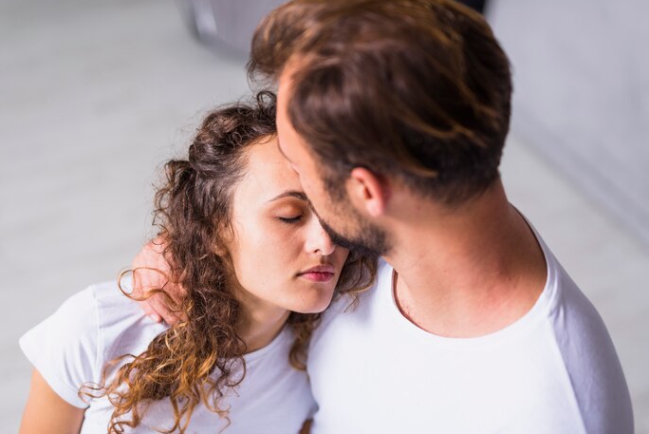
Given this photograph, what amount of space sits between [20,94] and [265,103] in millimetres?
2298

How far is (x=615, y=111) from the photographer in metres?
2.70

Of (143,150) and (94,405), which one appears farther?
(143,150)

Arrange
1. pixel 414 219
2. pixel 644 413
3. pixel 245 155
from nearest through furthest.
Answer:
pixel 414 219
pixel 245 155
pixel 644 413

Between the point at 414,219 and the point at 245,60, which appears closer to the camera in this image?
the point at 414,219

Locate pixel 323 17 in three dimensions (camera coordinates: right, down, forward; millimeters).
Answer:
(-2, -253, 1037)

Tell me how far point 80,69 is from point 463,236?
275cm

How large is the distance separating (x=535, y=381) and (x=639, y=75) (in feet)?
5.62

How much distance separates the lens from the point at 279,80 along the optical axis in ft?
3.65

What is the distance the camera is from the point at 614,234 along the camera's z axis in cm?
281

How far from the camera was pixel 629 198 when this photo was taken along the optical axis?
278cm

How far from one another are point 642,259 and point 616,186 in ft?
0.88

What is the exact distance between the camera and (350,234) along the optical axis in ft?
3.85

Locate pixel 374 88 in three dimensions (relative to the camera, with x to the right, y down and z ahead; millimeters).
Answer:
(59, -153, 976)

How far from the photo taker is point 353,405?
145cm

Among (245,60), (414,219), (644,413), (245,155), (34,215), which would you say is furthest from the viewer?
(245,60)

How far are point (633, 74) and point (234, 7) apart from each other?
156cm

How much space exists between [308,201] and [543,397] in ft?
1.48

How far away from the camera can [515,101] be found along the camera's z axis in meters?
3.16

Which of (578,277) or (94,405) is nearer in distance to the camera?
(94,405)

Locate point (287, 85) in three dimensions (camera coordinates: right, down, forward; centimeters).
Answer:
(-5, -17, 107)

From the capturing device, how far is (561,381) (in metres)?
1.16

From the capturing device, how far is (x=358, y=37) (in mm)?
995
